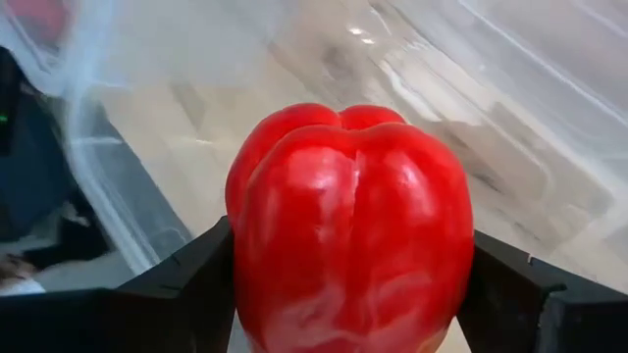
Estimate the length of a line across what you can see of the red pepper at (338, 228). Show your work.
True size ≈ 6.2 cm
Edges: (233, 228), (472, 228)
Apparent size = 472 - 233 = 239 px
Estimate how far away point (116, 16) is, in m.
0.38
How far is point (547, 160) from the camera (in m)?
0.19
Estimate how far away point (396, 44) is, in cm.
22.5
